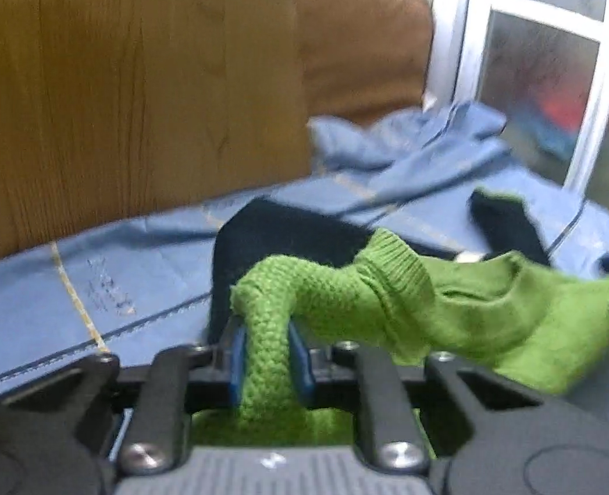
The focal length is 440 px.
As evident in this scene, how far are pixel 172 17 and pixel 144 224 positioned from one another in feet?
0.688

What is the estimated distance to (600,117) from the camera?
0.544 m

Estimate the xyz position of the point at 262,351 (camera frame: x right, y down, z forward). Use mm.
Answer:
(-12, 30, 122)

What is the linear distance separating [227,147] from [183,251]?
6.18 inches

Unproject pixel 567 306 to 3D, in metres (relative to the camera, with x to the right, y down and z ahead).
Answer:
(0.169, 0.039, 0.241)

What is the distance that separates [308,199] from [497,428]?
41.7 centimetres

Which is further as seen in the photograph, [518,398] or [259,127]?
[259,127]

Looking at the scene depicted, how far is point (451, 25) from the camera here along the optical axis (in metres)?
0.656

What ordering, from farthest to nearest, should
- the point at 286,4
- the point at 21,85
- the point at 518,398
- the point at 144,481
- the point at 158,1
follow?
the point at 286,4
the point at 158,1
the point at 21,85
the point at 518,398
the point at 144,481

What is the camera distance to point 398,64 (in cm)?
63.1

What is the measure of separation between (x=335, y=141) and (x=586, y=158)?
0.422 meters

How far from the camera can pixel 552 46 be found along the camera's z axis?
57.2cm

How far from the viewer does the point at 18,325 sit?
0.284m

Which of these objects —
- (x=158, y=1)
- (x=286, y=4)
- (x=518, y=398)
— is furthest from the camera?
(x=286, y=4)

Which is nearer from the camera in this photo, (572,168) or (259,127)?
(259,127)

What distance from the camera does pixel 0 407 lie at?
6.2 centimetres

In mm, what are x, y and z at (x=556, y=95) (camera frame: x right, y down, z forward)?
(424, -243, 605)

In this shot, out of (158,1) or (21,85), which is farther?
(158,1)

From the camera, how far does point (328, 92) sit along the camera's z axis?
0.552m

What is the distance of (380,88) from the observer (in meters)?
0.624

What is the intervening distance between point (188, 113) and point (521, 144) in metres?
0.574

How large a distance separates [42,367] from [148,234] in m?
0.176

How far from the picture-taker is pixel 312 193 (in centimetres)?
48.3
